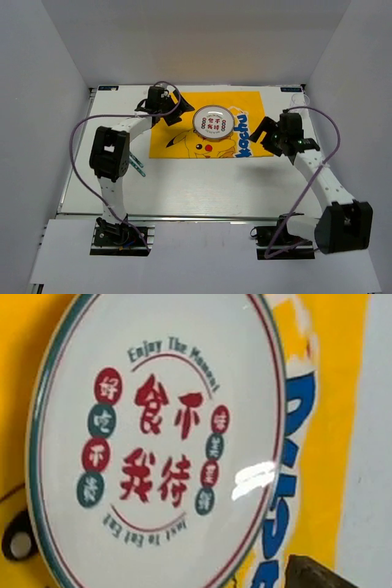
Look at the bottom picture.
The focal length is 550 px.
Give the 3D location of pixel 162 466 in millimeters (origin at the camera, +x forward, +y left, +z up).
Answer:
(302, 18, -15)

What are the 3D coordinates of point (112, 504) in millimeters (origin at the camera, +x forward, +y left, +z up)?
(275, 42, -32)

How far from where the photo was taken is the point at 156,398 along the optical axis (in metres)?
0.290

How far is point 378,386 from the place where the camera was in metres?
0.548

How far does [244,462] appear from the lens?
359 millimetres

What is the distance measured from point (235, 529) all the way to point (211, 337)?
0.396 ft

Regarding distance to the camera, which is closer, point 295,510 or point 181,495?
point 181,495

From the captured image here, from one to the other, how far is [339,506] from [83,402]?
0.325 metres

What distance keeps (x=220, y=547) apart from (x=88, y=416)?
136 mm

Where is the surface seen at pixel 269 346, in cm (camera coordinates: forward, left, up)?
(34.4, -4.3, 5.6)

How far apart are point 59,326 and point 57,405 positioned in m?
0.034

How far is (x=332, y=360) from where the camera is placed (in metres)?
0.456

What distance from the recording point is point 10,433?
0.739 feet

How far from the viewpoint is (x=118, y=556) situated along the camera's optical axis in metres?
0.281

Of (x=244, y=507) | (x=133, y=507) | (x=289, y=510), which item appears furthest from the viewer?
(x=289, y=510)

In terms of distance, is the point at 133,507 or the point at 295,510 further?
the point at 295,510

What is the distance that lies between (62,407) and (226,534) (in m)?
0.155

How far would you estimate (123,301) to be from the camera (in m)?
0.254

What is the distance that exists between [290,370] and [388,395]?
218 millimetres

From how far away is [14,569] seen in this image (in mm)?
234

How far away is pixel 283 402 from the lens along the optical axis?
0.364 meters

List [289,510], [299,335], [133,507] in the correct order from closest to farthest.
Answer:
[133,507]
[299,335]
[289,510]

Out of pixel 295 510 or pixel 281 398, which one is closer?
pixel 281 398
